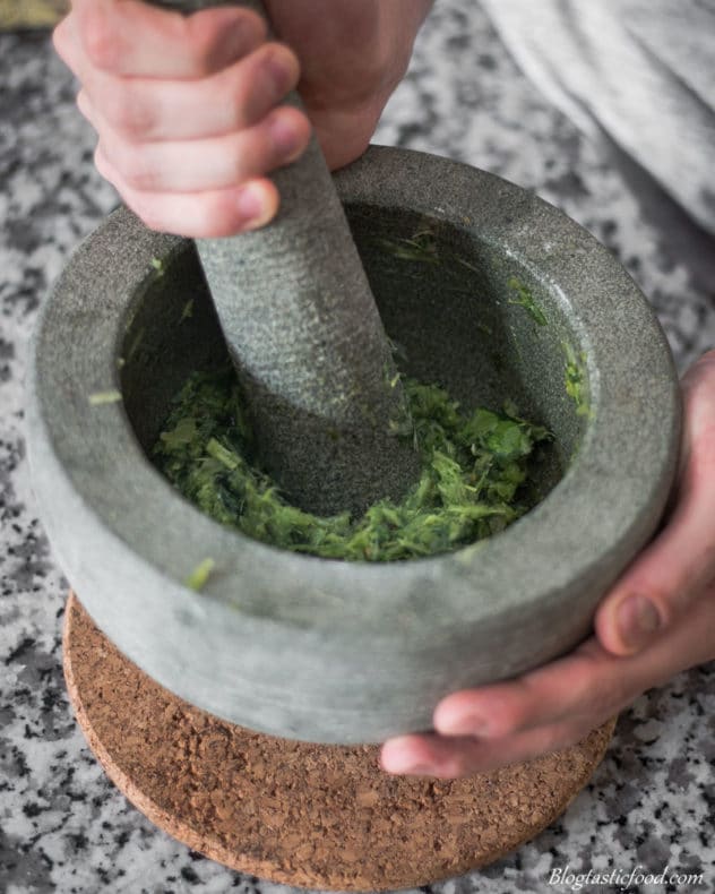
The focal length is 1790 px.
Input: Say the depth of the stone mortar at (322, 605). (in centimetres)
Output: 51.2 cm
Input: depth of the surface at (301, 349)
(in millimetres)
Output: 578 mm
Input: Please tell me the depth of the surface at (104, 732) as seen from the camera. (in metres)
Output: 0.634 m
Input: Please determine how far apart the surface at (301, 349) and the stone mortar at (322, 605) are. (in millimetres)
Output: 102 mm
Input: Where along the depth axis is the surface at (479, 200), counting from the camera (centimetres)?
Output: 62.1 cm
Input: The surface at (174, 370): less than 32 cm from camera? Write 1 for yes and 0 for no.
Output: 0
